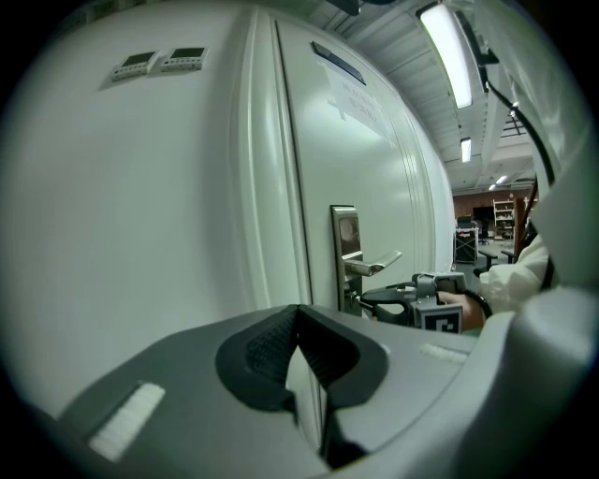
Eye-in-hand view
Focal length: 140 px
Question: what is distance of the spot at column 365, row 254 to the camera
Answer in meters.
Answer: 0.315 meters

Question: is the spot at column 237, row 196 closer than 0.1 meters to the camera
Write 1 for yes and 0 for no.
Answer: 0

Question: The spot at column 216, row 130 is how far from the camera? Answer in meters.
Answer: 0.158 meters

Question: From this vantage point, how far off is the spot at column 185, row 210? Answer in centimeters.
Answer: 14.6 centimeters

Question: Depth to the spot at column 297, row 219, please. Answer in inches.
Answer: 8.8 inches

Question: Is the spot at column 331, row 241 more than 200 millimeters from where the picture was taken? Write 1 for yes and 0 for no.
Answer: 1

